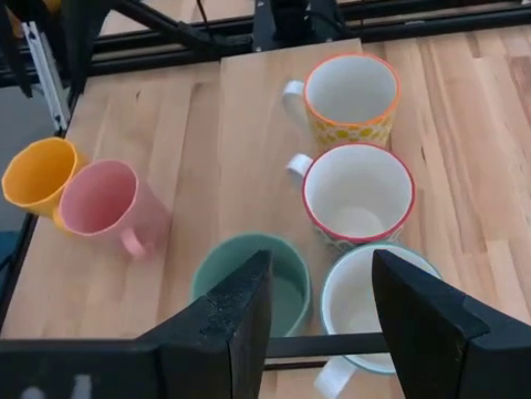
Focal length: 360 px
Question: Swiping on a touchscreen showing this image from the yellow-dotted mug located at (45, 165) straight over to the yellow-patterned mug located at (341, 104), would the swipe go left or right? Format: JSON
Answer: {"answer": "right"}

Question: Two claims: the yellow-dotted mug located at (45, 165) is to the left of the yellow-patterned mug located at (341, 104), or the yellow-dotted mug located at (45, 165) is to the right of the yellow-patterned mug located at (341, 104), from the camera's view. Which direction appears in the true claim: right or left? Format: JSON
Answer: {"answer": "left"}

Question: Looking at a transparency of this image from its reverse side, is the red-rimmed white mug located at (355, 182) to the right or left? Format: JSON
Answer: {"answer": "left"}

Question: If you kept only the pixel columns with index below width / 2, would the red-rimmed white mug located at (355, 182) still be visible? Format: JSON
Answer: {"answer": "no"}

